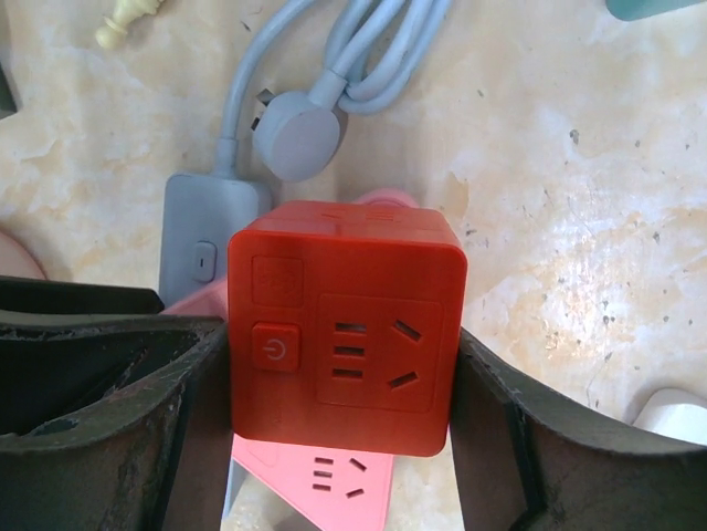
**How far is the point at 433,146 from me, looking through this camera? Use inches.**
Roughly 8.5 in.

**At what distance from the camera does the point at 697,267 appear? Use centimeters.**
20.4 cm from the camera.

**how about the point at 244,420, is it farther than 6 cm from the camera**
Yes

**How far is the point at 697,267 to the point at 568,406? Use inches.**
Somewhere around 6.4 in.

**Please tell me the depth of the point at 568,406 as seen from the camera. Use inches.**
Roughly 3.4 in from the viewpoint.

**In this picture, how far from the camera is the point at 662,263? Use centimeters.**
It's about 20.6 cm away.

